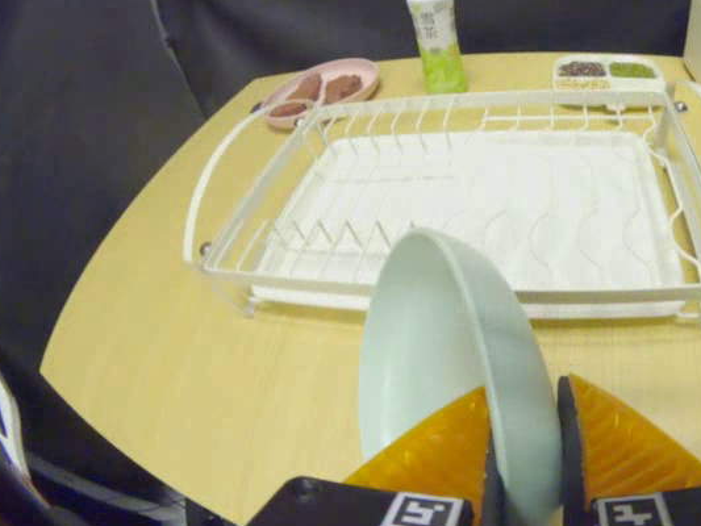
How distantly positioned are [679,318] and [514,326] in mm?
228

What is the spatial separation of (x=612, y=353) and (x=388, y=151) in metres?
0.351

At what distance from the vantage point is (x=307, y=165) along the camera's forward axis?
1.721ft

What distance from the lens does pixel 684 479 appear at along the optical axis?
2.41 inches

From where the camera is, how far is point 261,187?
15.71 inches

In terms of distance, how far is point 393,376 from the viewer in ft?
0.793

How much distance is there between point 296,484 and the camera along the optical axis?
0.084m

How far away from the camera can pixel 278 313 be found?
38.4 centimetres

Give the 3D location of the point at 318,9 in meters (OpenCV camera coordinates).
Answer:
(-0.124, -0.552, 0.712)

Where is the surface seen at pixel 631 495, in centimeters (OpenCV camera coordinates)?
(5.1, 6.1, 6.3)

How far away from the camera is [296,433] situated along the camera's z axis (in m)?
0.294

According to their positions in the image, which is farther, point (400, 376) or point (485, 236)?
point (485, 236)

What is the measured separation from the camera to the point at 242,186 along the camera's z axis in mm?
575

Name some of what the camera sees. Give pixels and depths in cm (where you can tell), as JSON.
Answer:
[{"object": "white drip tray", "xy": [528, 208], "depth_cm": 35.4}, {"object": "pale plate", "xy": [455, 366]}, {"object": "dish rack", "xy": [475, 195], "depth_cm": 38.8}, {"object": "divided white tray", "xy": [609, 74], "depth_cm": 46.1}, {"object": "bottle", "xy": [435, 34], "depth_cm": 47.4}, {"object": "pink dish", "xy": [321, 90], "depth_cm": 67.5}]

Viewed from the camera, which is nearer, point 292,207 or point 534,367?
point 534,367

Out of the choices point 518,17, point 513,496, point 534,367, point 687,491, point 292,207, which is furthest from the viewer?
point 518,17

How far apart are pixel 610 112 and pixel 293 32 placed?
680mm

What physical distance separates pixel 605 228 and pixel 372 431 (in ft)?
0.871
